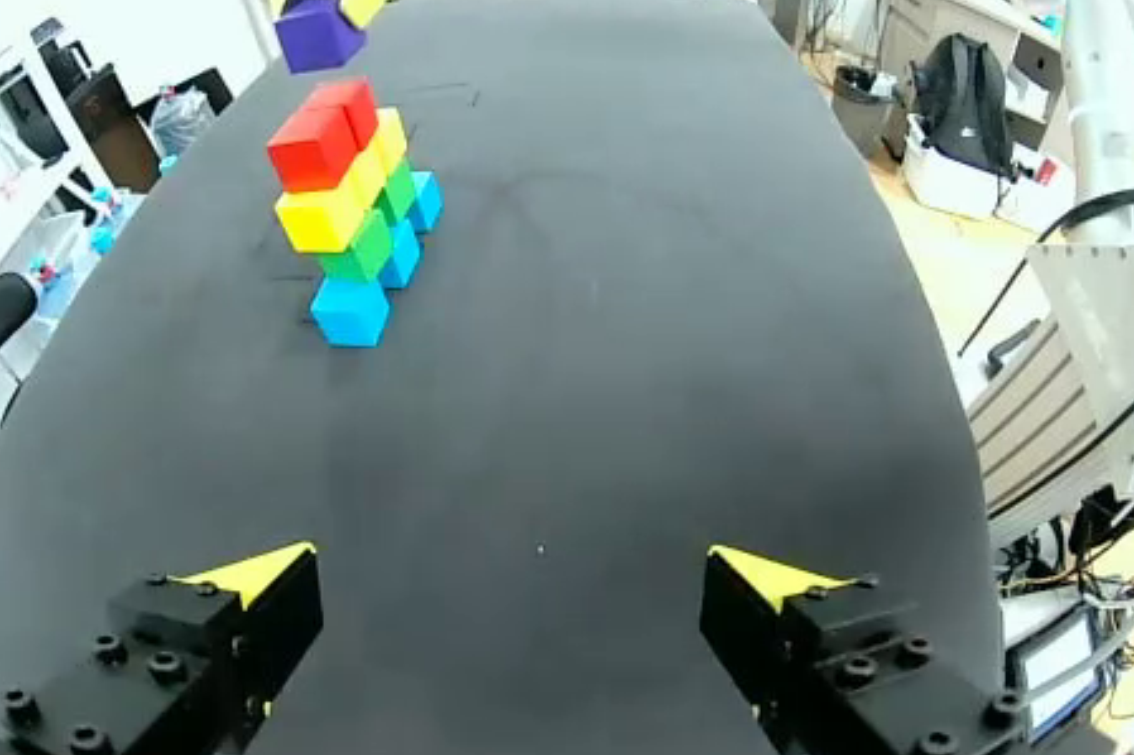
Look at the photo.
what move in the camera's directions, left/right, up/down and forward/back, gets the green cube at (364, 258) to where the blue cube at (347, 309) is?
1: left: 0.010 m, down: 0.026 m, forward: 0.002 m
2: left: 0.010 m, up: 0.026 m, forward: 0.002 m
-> 1
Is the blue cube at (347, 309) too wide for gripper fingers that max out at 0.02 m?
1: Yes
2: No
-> 1
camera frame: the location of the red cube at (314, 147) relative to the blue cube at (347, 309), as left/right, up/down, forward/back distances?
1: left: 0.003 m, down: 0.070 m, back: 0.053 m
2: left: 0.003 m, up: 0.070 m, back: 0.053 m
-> 2
